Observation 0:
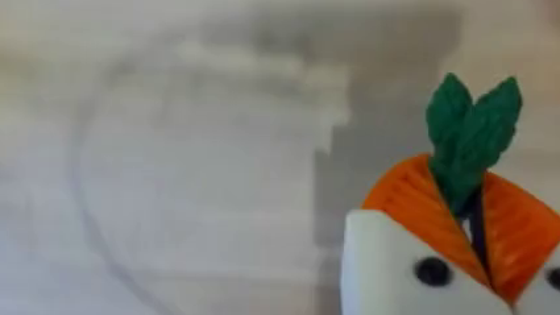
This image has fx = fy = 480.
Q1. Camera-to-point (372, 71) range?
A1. It's about 12.7 inches away.

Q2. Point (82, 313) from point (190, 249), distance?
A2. Roughly 3.6 inches.

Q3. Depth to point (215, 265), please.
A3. 13.8 inches.

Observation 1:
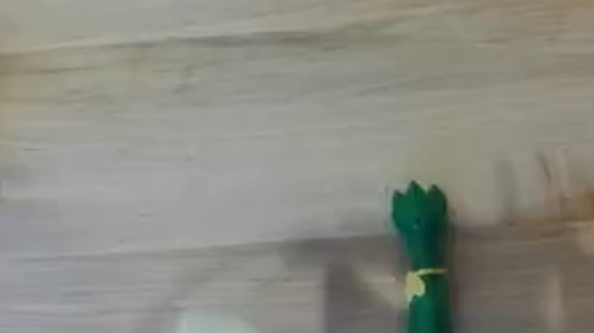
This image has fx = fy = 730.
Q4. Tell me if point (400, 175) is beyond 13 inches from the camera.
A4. Yes

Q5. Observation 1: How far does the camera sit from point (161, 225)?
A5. 18.9 inches or so.

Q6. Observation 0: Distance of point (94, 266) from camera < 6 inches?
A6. No

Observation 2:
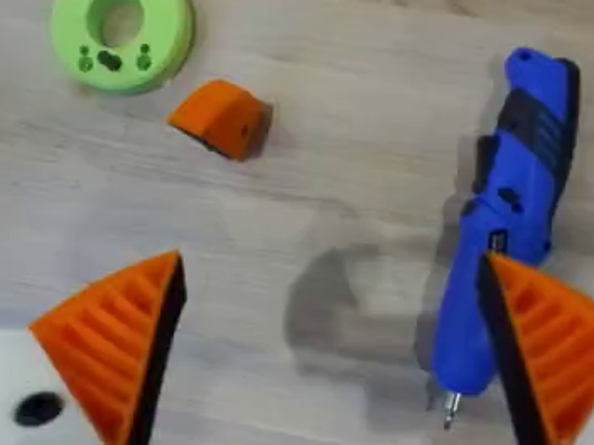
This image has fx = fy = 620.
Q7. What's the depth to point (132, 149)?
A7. 16.4 inches, roughly.

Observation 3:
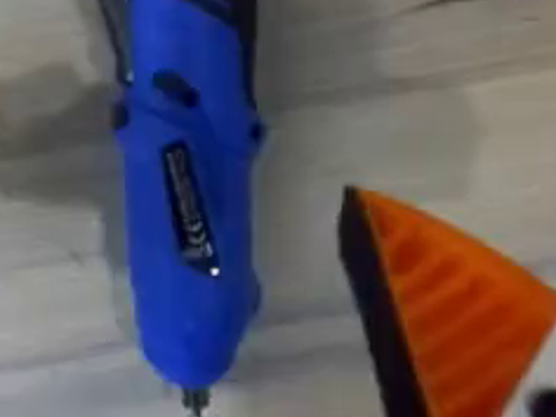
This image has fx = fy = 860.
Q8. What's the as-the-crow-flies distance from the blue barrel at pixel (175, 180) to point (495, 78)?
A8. Estimated: 5.5 inches.

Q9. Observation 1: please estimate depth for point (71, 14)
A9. Roughly 20.2 inches from the viewpoint.

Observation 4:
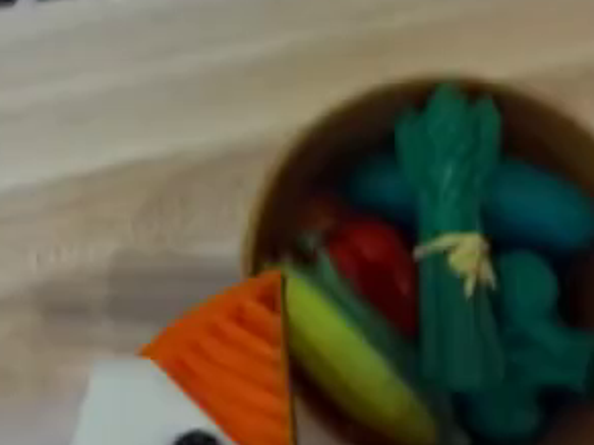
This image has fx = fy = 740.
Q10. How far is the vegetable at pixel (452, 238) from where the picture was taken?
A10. That's 9.7 inches.

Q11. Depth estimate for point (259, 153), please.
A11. The camera is 13.3 inches from point (259, 153).

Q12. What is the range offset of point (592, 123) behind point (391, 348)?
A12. I'd say 5.0 inches.

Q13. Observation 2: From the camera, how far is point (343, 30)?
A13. It's about 15.7 inches away.

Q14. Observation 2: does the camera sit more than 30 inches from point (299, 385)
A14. No

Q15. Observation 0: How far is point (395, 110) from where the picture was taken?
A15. I'd say 12.8 inches.

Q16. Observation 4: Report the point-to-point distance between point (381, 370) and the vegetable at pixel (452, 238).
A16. Straight line: 2.0 inches.

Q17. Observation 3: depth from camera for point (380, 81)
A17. Approximately 13.6 inches.

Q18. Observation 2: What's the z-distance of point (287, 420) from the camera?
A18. It's about 15.5 inches away.

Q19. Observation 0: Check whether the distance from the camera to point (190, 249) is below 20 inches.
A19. Yes

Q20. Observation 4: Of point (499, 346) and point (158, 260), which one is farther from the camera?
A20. Point (158, 260), it's more distant.

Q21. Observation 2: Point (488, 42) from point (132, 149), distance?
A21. Best guess: 9.4 inches.

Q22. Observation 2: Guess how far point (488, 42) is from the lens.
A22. 15.2 inches or so.

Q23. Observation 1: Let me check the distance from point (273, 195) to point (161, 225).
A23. roughly 3.0 inches

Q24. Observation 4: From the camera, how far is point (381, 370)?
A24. Its depth is about 9.0 inches.

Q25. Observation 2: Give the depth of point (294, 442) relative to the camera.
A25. Maybe 15.4 inches.

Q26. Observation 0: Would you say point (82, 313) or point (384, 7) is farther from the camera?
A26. Point (82, 313).

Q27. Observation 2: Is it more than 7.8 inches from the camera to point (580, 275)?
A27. Yes

